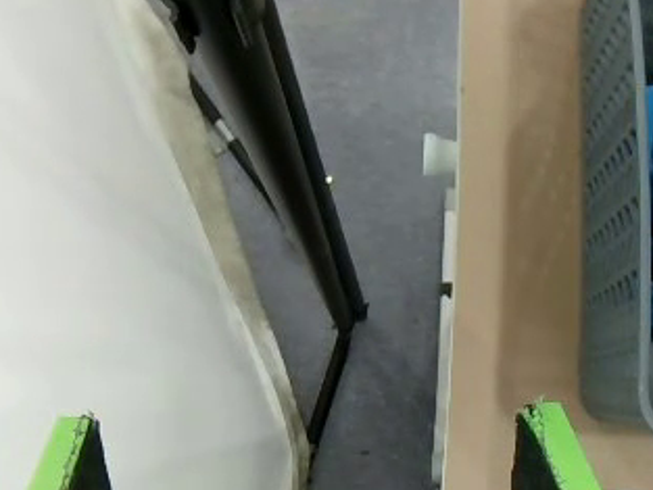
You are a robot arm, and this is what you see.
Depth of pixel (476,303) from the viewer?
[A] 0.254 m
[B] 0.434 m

B

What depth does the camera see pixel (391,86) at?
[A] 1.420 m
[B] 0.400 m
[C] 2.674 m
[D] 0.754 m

A

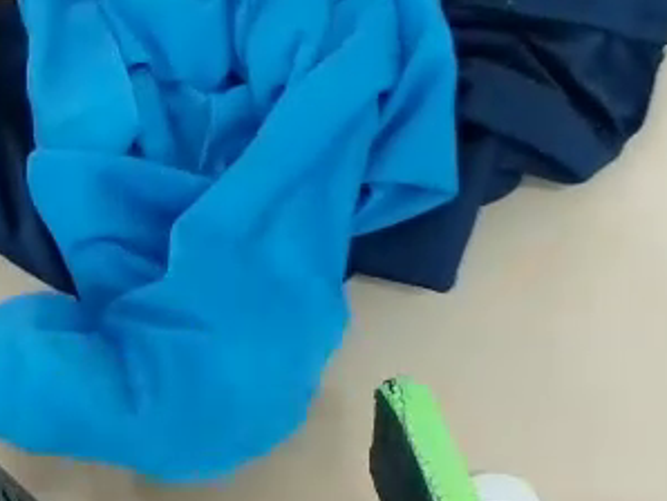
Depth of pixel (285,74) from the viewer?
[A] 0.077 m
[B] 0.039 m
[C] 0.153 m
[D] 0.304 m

D

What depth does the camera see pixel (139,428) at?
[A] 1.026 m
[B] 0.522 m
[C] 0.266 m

C

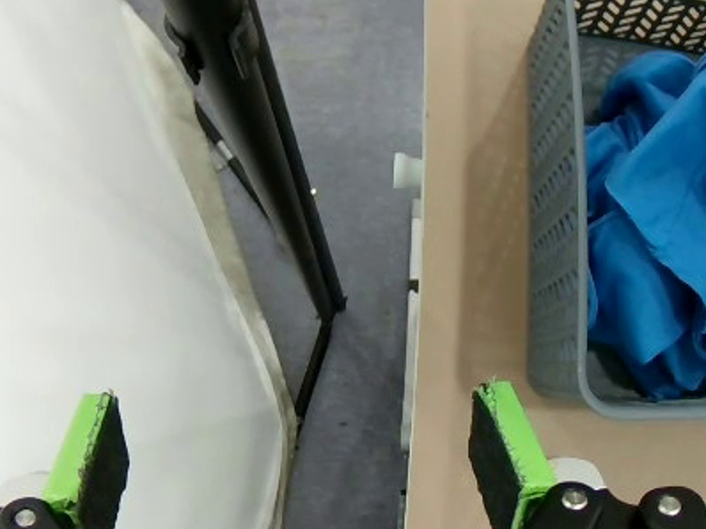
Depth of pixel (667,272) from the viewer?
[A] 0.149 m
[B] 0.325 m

B

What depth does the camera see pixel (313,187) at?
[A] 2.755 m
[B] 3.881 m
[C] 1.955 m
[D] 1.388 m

D

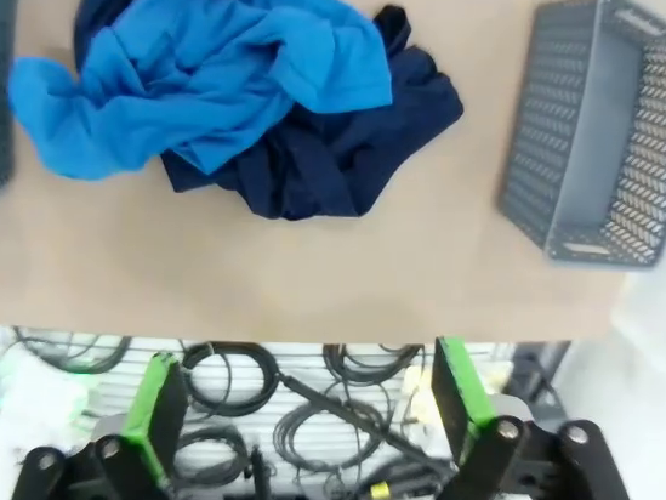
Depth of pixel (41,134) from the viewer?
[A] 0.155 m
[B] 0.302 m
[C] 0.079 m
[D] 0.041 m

B

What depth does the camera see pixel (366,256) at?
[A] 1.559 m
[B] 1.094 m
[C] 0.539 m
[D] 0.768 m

C

